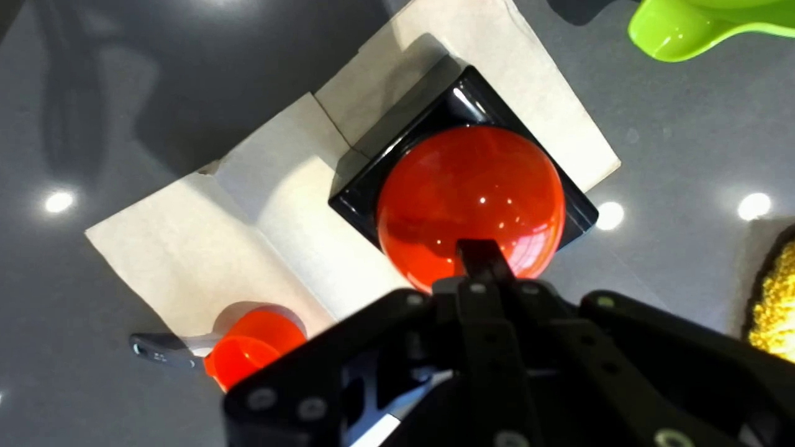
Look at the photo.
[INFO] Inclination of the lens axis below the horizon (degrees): 66°
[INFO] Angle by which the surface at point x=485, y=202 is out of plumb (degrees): 59°
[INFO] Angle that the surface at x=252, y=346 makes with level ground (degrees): 22°
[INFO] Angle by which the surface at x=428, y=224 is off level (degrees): 35°
